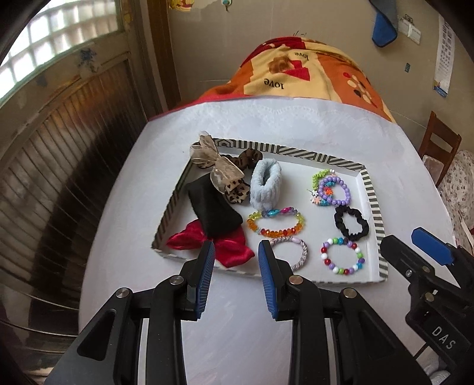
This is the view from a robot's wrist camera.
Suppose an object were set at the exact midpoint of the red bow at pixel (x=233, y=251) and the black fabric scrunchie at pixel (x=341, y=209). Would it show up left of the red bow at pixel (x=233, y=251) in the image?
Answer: no
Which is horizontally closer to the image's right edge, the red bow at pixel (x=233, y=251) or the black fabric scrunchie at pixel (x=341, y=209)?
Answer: the black fabric scrunchie
